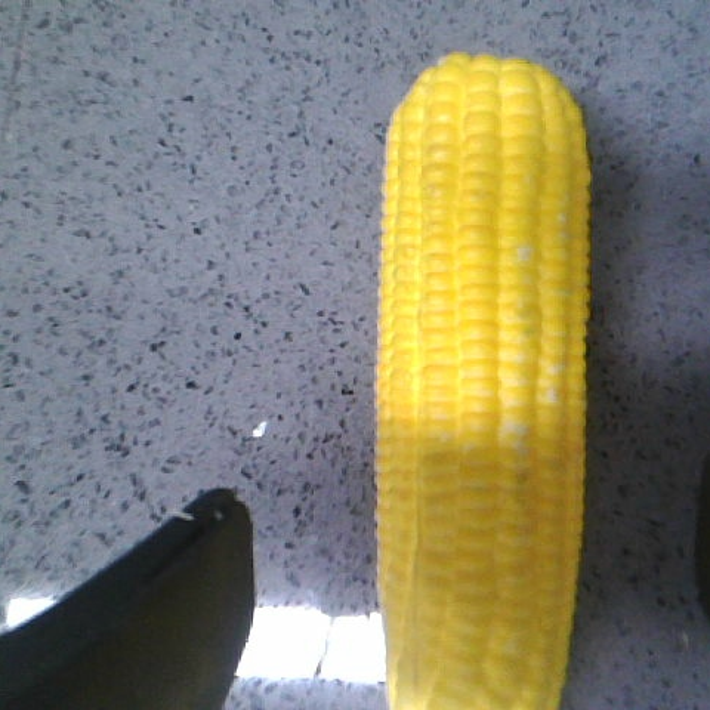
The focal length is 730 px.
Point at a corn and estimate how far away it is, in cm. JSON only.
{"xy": [485, 221], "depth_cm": 15.3}
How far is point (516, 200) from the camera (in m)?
0.154
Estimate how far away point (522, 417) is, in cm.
15.0
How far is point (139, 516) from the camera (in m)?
0.189
